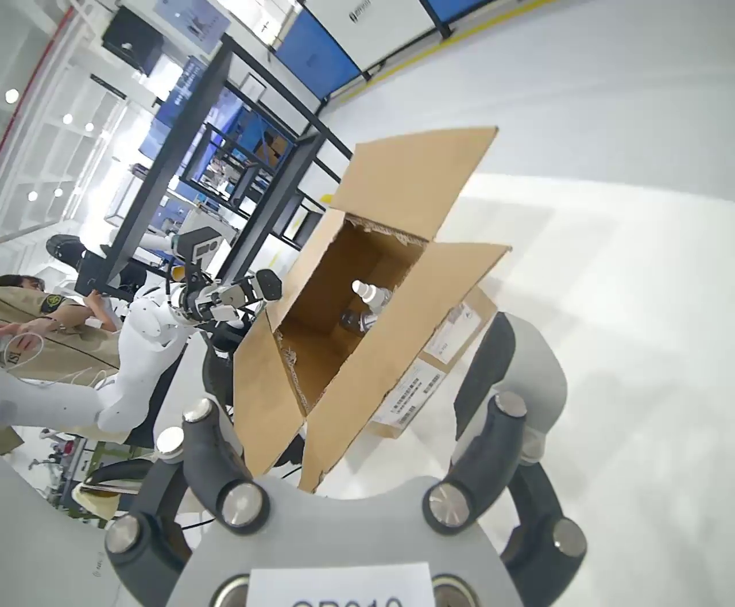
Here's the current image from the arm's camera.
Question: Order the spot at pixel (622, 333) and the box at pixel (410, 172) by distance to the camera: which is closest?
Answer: spot at pixel (622, 333)

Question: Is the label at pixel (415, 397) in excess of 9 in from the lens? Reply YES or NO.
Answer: YES

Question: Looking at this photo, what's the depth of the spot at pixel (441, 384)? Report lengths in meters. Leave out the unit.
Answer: 0.380

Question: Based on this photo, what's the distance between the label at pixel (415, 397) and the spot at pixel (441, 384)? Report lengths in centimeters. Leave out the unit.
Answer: 4.1

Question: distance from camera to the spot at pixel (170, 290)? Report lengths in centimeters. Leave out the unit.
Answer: 45.6

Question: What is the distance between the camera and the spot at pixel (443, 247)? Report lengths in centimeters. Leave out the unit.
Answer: 24.9

